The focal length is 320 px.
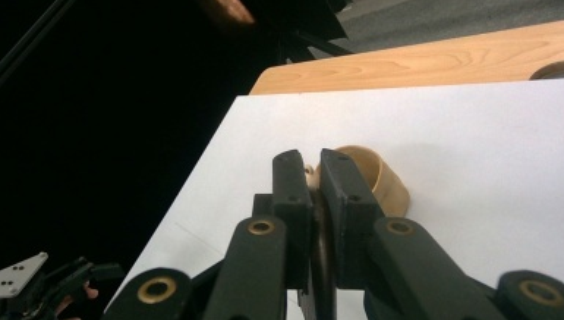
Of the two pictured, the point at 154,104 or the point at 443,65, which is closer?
the point at 443,65

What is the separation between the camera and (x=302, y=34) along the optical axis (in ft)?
5.16

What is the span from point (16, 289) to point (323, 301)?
434 mm

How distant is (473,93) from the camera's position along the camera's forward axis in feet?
1.15

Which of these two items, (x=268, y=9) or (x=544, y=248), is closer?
(x=544, y=248)

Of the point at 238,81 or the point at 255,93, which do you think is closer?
the point at 255,93

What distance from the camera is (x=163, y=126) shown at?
1210 mm

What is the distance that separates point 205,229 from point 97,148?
74.8 cm

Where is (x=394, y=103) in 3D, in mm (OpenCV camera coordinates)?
(146, -73, 414)

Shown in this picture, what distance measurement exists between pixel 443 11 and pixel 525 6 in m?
0.32

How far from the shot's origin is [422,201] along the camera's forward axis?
0.32 metres

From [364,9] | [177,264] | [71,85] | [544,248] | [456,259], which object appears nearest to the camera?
[544,248]

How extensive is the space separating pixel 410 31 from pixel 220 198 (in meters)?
1.34

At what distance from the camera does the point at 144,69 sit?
1146 millimetres

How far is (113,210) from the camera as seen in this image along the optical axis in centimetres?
111.9

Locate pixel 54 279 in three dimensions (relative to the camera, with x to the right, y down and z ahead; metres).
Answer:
(-0.312, 0.164, 0.432)

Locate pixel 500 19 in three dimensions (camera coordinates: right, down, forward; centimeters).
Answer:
(83.0, -53.3, 120.7)

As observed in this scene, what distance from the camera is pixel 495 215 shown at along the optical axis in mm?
275

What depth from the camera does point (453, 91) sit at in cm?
36.8

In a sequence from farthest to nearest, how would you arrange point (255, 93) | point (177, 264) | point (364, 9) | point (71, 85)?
point (364, 9) → point (71, 85) → point (255, 93) → point (177, 264)

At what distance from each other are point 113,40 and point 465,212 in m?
1.16

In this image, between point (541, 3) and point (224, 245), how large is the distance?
1.39 meters

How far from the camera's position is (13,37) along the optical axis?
0.90m
